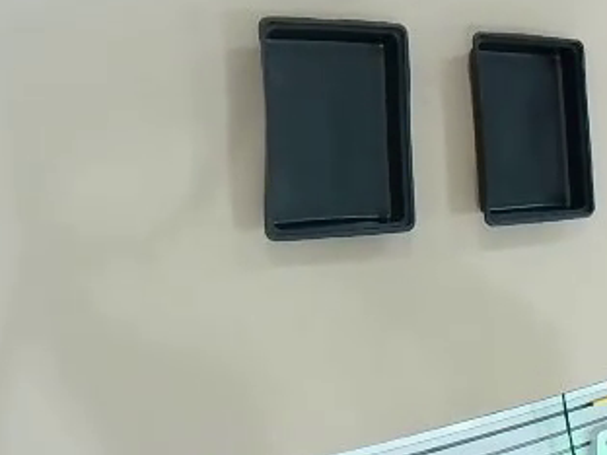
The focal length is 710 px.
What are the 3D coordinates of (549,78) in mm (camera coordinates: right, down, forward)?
(257, -161, 705)

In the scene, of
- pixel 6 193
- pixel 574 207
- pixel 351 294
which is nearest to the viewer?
pixel 6 193

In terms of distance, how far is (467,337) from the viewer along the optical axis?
0.69 m

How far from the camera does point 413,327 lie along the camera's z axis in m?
0.67

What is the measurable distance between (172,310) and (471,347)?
30.1cm

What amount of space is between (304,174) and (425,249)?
141mm

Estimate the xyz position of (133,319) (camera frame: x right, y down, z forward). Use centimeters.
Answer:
(-14.7, 7.7, 58.9)

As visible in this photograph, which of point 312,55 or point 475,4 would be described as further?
point 475,4

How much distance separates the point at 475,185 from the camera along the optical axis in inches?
26.94

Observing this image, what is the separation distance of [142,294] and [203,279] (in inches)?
2.13

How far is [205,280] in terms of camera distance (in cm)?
60.7

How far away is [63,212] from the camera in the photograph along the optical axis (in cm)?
56.7

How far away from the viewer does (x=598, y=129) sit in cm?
72.7

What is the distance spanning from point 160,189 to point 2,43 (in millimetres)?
187

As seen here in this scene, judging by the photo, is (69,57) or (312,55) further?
(312,55)

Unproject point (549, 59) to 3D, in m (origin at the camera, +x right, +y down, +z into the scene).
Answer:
(0.258, -0.183, 0.704)

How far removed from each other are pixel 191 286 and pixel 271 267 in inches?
2.89

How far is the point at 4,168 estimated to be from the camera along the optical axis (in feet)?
1.81

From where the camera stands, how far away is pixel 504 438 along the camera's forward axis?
2.843ft

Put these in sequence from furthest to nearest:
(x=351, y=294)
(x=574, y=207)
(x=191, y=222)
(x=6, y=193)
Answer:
(x=574, y=207), (x=351, y=294), (x=191, y=222), (x=6, y=193)

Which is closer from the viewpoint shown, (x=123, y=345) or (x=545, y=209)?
(x=123, y=345)

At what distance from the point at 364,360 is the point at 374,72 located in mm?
270

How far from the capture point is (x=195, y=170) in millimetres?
600
